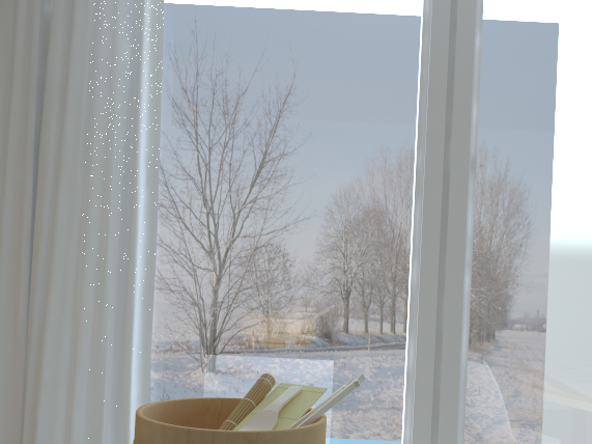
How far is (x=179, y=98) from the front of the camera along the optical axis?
3214 mm

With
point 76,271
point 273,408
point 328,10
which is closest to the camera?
point 273,408

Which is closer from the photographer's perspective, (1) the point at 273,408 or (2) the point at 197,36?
(1) the point at 273,408

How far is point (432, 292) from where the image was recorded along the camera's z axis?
314 centimetres

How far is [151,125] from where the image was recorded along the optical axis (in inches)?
122

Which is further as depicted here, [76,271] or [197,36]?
[197,36]

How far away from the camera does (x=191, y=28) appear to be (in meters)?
3.22

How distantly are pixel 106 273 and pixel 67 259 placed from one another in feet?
0.44

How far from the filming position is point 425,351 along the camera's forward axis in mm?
3139

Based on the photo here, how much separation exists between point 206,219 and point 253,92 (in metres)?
0.47

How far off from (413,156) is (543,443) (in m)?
1.09

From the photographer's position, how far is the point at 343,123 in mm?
3202

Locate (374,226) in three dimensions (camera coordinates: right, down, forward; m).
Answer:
(0.27, 0.02, 3.19)

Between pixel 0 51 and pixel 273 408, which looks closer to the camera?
pixel 273 408

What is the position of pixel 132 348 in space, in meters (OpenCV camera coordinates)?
(-0.53, 0.41, 3.01)

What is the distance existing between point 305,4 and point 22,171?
44.1 inches

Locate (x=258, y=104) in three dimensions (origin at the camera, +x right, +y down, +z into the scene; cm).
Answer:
(-13, -41, 321)

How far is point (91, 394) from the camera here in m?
2.98

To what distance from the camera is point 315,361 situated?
3.18 meters

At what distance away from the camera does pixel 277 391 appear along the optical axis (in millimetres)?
1987

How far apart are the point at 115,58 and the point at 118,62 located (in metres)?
0.02

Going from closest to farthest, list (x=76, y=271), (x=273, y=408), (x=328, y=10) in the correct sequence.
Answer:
(x=273, y=408) → (x=76, y=271) → (x=328, y=10)

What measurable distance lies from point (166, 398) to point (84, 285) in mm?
505
